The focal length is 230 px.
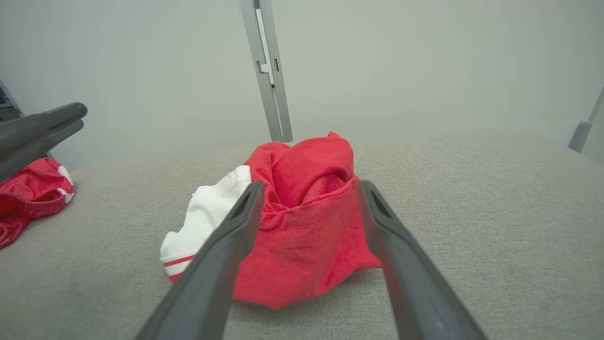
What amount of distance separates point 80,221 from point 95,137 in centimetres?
77.6

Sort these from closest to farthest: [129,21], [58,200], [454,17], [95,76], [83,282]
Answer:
[83,282] < [58,200] < [454,17] < [129,21] < [95,76]

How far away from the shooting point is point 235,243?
0.077 m

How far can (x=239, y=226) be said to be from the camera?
0.081 metres

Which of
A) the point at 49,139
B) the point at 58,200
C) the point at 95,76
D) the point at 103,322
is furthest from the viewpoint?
the point at 95,76

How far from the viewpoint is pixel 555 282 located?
0.180 metres

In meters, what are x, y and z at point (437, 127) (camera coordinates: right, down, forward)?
(0.437, -0.137, 0.742)

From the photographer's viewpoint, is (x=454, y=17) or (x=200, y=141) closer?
(x=454, y=17)

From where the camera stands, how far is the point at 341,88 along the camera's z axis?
2.351 feet

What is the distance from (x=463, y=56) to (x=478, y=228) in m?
0.615

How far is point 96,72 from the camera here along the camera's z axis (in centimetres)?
76.3

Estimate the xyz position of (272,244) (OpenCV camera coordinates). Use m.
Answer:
(-0.022, 0.055, 0.173)

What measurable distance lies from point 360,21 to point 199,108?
57.4cm

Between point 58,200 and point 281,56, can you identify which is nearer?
point 58,200

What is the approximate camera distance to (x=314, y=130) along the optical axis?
0.798m

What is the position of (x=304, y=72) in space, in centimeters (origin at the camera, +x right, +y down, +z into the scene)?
(0.9, -29.6, 70.5)

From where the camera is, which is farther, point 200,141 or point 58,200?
point 200,141

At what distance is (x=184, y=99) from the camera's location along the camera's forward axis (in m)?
0.785

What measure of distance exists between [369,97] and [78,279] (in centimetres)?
74.6

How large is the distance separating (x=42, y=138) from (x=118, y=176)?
35.7 centimetres

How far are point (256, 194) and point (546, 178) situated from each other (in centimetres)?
38.5

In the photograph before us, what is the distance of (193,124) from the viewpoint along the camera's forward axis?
829 mm

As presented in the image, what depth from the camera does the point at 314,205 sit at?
0.539 ft
